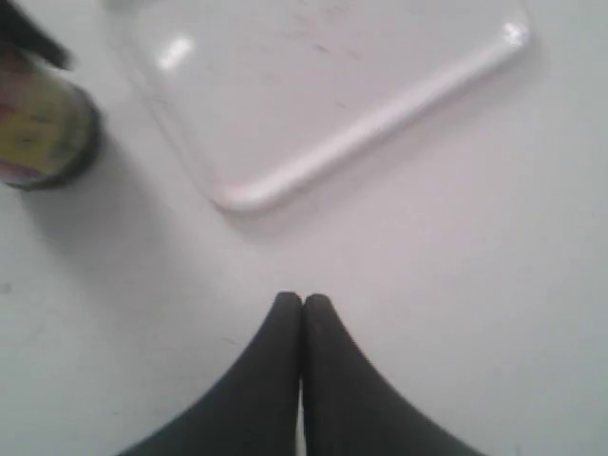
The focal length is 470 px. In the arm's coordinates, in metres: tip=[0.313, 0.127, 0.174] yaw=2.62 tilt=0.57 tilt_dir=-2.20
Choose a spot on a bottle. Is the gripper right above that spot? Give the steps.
Bottle: at (49, 118)
Going straight down, the gripper lands at: (275, 319)
Gap right in the picture ≈ -0.117 m
Gap up in the picture ≈ 0.097 m
Picture right, in the arm's axes = (cos(yaw), sin(yaw)) = (cos(2.62), sin(2.62)) = (-0.867, 0.498)
Picture up, in the arm's axes = (-sin(yaw), cos(yaw)) = (-0.498, -0.867)
Move = gap right × picture right + gap up × picture up = -0.117 × (-0.867, 0.498) + 0.097 × (-0.498, -0.867) = (0.053, -0.142) m
Goal = tip + move = (0.313, 0.127) + (0.053, -0.142) = (0.366, -0.015) m
Length of the move = √(0.053² + (-0.142)²) = 0.152 m
Lined up (within 0.02 m)? 0.152 ≥ 0.02, so no
